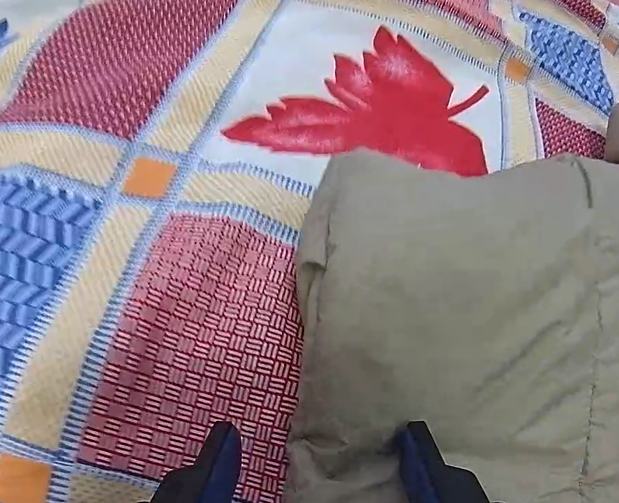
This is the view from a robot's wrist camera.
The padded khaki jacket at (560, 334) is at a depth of twelve centimetres.
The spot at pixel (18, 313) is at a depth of twelve centimetres.
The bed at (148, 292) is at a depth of fourteen centimetres.
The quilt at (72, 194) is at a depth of fifteen centimetres.
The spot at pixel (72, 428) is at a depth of eleven centimetres.
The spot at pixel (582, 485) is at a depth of ten centimetres.
